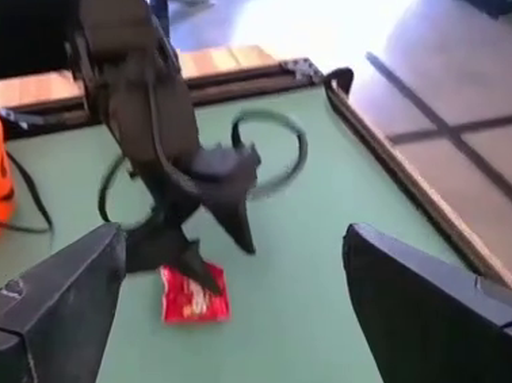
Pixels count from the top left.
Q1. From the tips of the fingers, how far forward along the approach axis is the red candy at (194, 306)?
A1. 29 centimetres

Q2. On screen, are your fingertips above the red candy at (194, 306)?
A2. yes

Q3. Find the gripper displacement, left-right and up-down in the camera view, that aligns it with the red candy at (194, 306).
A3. 2 centimetres left / 24 centimetres down

